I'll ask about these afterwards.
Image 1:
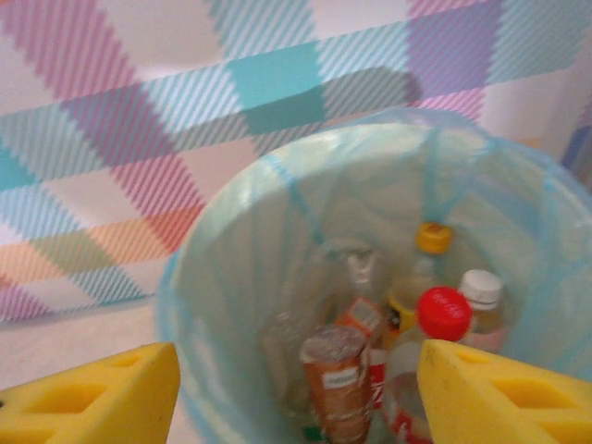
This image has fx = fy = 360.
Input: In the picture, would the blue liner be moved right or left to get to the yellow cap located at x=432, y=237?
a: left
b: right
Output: b: right
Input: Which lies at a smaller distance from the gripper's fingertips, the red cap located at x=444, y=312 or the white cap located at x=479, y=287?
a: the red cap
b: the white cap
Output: a: the red cap
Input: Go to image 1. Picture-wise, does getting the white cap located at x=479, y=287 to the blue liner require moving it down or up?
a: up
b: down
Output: a: up
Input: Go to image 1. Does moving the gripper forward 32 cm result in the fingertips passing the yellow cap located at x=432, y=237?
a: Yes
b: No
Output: a: Yes
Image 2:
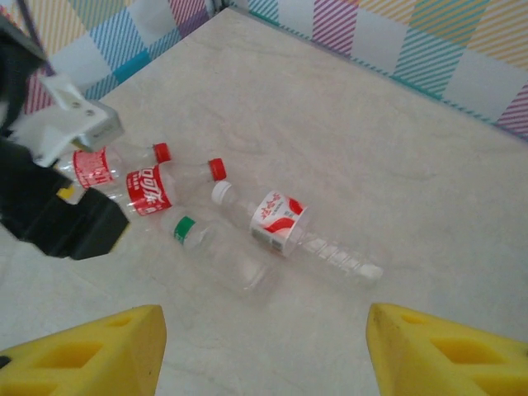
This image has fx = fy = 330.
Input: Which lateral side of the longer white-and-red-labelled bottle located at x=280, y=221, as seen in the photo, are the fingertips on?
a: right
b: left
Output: b: left
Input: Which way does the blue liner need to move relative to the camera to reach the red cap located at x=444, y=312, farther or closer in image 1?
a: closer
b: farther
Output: a: closer
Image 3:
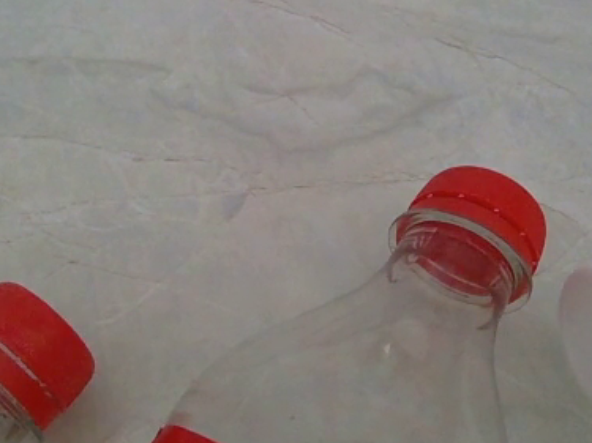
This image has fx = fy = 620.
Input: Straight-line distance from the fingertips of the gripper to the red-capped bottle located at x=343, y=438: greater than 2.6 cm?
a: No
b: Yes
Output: a: No
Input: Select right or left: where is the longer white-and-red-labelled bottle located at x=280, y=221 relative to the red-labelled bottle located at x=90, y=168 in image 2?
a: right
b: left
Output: a: right
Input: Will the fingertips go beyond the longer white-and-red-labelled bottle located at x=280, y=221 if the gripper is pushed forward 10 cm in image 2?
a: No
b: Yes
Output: a: No
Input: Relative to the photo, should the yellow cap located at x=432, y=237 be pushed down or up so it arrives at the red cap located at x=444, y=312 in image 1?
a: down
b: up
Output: a: down
